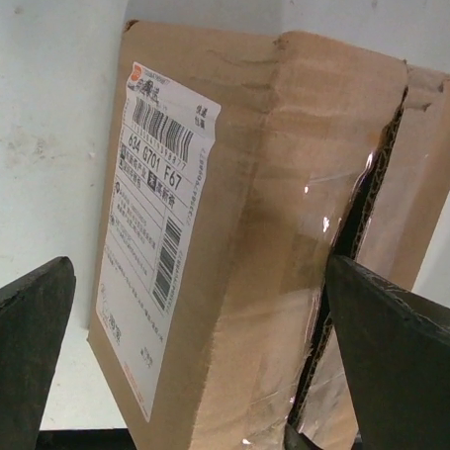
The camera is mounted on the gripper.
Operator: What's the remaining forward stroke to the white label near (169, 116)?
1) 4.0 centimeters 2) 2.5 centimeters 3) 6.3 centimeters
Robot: 1)
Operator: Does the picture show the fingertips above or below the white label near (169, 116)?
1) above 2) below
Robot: 2)
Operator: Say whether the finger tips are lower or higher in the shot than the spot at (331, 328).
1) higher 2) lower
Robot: 1)
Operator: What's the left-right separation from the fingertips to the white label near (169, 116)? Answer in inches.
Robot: 0.4 inches left
